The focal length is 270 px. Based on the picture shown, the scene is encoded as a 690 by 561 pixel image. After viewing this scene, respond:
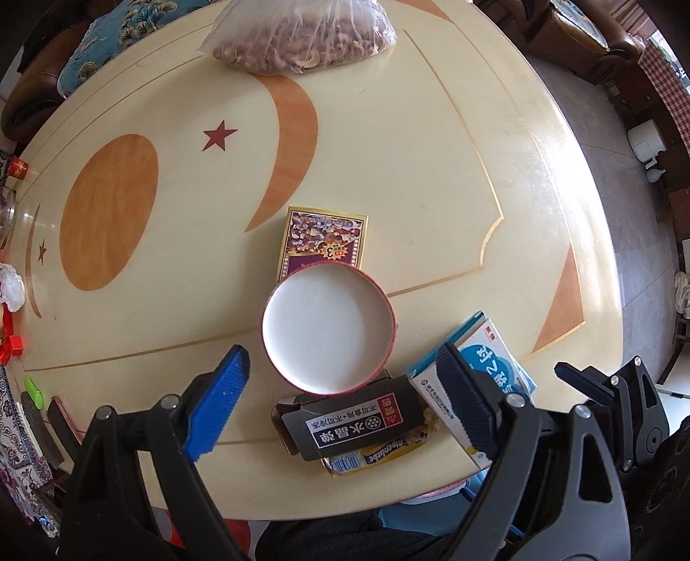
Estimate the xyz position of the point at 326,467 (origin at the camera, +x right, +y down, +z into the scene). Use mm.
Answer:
(-15, 153, 175)

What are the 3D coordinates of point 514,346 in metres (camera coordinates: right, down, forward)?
(0.162, 0.066, 0.211)

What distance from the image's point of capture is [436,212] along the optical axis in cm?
21.5

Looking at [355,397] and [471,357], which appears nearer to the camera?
[471,357]

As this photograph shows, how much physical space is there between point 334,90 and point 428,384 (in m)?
0.27

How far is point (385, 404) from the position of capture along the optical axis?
0.581 feet

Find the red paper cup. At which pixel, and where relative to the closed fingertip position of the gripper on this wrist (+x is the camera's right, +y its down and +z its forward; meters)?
[330,328], offset (-0.005, -0.015, -0.031)

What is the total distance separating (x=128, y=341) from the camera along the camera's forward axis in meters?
0.20

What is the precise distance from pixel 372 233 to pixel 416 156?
0.284ft

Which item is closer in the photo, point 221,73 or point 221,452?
point 221,452

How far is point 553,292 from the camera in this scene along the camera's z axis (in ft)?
0.71

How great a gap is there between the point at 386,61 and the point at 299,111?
12.5cm

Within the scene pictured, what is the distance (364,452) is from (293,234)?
0.18 m

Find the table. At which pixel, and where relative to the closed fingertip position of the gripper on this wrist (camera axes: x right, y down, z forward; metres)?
(388, 142), offset (0.040, -0.158, 0.088)

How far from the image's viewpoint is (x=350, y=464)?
0.17 m

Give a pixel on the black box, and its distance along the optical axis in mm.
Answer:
(358, 421), 176 mm

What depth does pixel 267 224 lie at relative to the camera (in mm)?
210

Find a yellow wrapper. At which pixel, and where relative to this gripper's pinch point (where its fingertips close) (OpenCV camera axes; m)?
(380, 453), offset (0.028, 0.104, 0.045)

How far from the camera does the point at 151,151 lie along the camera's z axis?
0.21 meters

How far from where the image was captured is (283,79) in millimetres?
220

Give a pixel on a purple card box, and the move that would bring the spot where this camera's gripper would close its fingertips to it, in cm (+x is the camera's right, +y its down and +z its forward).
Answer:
(324, 237), offset (-1.5, -6.3, 5.9)

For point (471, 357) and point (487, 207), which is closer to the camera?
point (471, 357)
